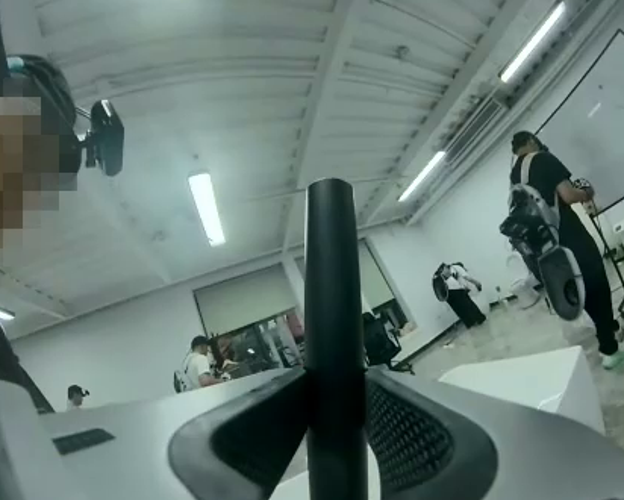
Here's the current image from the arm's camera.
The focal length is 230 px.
Next: the spot at pixel (453, 134) or the spot at pixel (188, 159), which is closer to the camera?
Answer: the spot at pixel (188, 159)
Depth reading at the spot at pixel (237, 220)?
Answer: 2.85m
Find the real distance, not the image one, between the spot at pixel (444, 188) and the spot at pixel (314, 112).
Answer: 3.11m
Has the spot at pixel (314, 112) got more than 1m of space between it and the camera? Return a boolean.
Answer: true
Which has the larger distance to the camera, the spot at pixel (131, 328) or the spot at pixel (444, 188)?
Answer: the spot at pixel (444, 188)
Give me the depth of the spot at pixel (218, 325).
Answer: 3.35m
